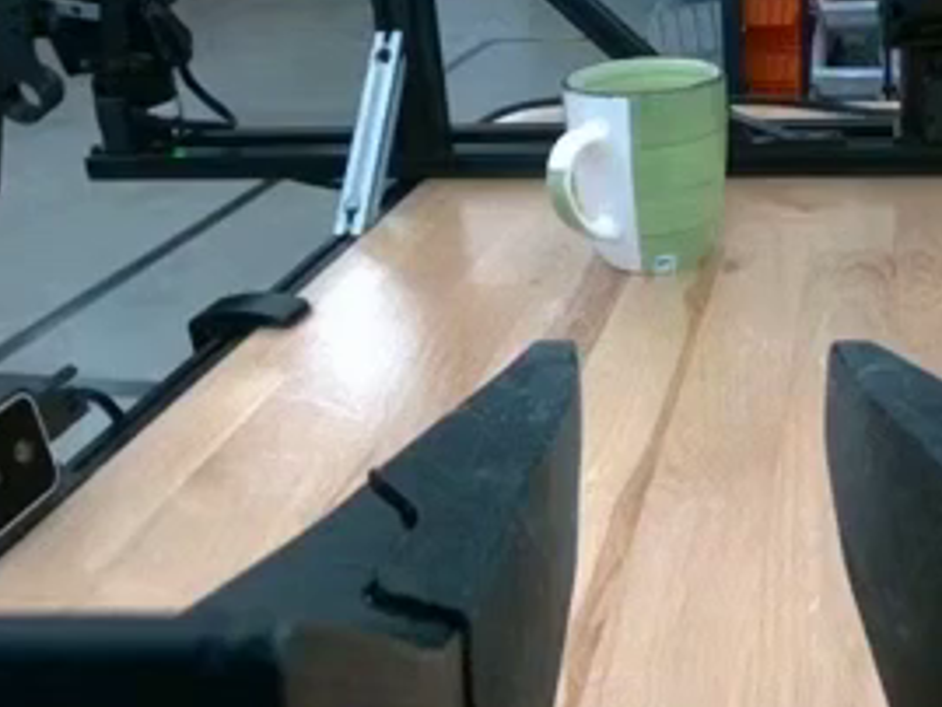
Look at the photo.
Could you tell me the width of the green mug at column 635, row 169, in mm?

92 mm

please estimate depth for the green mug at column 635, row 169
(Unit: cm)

57.9 cm

